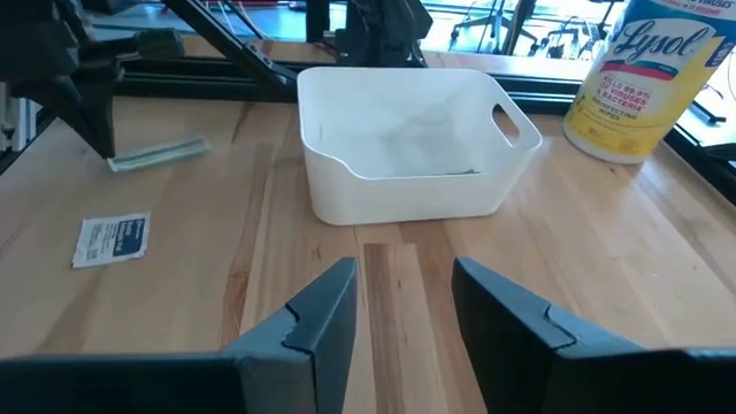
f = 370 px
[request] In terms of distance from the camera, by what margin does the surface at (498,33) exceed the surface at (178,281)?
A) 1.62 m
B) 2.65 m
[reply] B) 2.65 m
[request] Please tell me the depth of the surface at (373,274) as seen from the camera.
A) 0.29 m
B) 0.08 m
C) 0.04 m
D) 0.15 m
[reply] A) 0.29 m
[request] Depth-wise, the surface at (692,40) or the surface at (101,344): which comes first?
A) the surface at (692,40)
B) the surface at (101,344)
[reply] B) the surface at (101,344)
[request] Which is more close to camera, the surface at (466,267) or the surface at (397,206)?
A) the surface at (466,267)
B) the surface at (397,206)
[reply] A) the surface at (466,267)
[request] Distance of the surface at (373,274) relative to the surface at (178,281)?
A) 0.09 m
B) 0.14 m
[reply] B) 0.14 m
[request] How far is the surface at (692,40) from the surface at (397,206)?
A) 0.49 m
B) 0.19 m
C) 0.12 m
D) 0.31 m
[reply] D) 0.31 m
